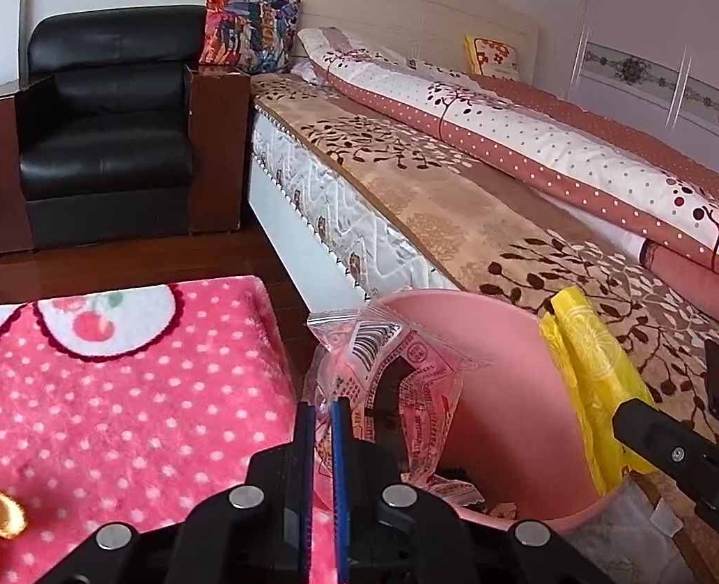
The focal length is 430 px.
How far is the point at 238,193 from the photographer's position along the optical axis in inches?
52.78

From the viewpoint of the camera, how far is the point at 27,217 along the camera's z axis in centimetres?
103.0

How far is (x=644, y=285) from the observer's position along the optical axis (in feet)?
1.558

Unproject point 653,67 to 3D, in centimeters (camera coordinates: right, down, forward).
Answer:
(188.5, -140.4, 195.7)

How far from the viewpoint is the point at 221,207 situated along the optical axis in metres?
1.340

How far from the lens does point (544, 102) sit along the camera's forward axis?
1.612 meters

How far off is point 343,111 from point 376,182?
1.552 ft

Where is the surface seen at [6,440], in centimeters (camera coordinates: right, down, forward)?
(-21.5, 9.1, 18.5)

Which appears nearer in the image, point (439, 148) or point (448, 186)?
point (448, 186)

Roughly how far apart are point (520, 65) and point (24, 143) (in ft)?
8.142

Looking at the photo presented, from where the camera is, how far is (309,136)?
86.2 centimetres

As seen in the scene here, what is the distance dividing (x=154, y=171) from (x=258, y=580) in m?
1.303

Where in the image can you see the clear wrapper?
(393,380)

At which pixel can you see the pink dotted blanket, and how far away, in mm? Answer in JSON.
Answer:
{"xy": [111, 401], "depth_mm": 235}

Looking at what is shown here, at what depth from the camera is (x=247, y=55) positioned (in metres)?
1.439

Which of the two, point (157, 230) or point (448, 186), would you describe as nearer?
point (448, 186)

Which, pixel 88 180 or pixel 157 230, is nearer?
pixel 88 180

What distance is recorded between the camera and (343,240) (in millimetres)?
784

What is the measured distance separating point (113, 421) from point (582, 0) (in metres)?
3.335
